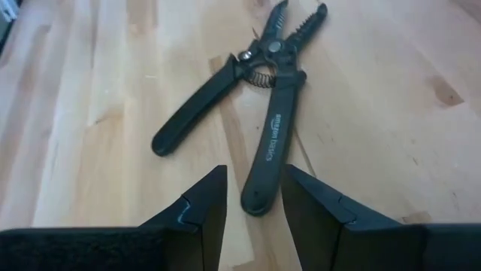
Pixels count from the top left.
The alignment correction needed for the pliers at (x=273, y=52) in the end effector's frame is 1 centimetre right and 5 centimetres up.
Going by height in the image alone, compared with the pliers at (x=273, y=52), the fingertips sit lower.
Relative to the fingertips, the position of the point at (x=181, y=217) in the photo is lower.
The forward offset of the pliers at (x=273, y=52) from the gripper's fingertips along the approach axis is 9 centimetres.
